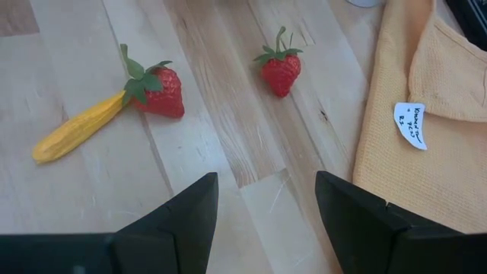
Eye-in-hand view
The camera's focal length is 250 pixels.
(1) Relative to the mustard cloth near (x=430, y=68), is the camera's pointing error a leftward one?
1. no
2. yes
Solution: 2.
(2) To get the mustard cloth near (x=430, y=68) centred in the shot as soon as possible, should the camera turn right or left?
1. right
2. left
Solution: 1.
